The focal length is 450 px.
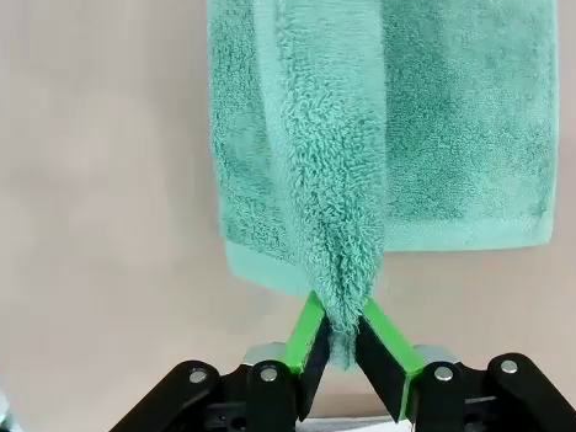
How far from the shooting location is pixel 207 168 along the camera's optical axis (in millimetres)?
249

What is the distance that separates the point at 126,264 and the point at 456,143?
0.21 metres

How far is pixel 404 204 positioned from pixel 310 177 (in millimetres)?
117

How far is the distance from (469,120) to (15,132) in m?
0.28

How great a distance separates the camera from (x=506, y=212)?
23.1cm

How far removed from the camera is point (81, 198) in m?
0.27

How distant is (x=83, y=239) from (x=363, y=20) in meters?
0.23

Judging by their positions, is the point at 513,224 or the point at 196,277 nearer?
the point at 513,224

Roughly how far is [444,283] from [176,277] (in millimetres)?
163

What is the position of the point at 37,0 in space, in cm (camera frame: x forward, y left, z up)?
(23.2, 16.4, 13.5)

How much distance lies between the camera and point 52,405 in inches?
13.24

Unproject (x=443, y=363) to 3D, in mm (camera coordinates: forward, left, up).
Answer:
(102, -38, -37)

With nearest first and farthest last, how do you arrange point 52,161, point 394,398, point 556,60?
point 394,398
point 556,60
point 52,161

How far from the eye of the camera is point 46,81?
0.25 meters

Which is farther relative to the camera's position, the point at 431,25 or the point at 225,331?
the point at 225,331

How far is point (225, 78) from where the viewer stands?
22.8cm

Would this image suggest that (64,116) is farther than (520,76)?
Yes

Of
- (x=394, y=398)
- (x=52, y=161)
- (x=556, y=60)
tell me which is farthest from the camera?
(x=52, y=161)

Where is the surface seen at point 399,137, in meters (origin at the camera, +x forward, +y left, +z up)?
(0.226, -0.058, 0.041)

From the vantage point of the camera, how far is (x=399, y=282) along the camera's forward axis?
25.3 cm

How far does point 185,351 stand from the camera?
0.29 metres

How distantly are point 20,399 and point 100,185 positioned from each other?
249 millimetres

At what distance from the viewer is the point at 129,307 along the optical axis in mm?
286
